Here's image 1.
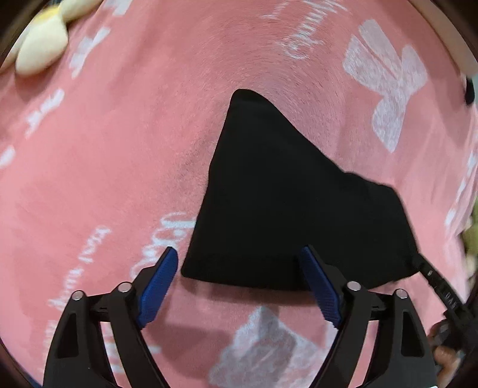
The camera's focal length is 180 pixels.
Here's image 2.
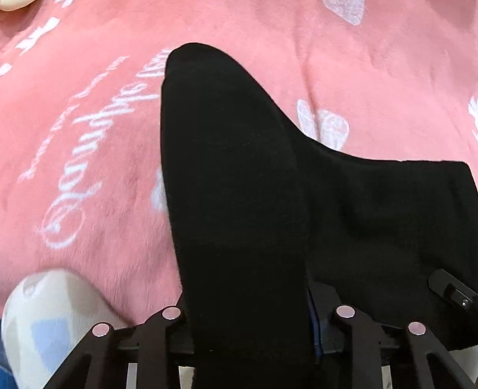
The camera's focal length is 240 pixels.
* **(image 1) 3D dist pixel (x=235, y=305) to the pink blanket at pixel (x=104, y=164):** 205 millimetres
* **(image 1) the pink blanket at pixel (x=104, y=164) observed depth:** 170 millimetres
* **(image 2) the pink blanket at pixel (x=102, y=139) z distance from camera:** 215 millimetres
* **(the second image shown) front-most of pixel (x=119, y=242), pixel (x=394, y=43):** pixel (x=119, y=242)
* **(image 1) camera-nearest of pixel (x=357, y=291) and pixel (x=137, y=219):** pixel (x=357, y=291)
